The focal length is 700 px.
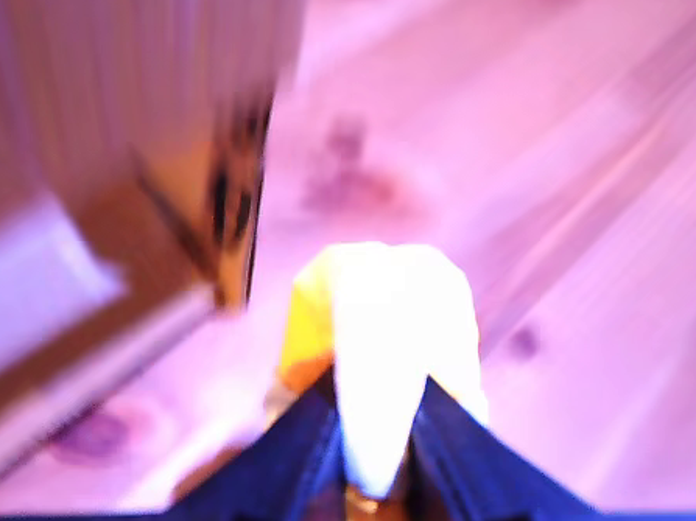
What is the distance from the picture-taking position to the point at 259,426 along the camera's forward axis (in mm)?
220

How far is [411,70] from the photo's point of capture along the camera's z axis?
0.316 metres

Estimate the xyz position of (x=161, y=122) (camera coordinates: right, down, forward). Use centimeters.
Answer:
(-3.9, -2.9, 14.5)

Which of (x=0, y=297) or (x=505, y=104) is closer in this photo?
(x=0, y=297)

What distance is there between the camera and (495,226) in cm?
27.8

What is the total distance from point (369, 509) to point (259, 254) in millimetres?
153

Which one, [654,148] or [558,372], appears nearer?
[558,372]

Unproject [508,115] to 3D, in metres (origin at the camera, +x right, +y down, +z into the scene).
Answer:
(0.072, -0.065, 0.311)

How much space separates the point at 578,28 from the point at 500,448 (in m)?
0.313

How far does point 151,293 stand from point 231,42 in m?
0.110

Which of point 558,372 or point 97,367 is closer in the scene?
point 97,367

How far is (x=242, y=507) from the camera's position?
7.8cm

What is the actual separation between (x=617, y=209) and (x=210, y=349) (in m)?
0.177

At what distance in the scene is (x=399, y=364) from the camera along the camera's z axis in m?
0.102

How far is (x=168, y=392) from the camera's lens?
0.220 m

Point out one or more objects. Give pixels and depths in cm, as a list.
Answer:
- footbag (390, 339): 10.2 cm
- tower (59, 47): 11.3 cm

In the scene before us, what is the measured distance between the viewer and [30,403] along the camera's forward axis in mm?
205

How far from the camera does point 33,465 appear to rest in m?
0.203
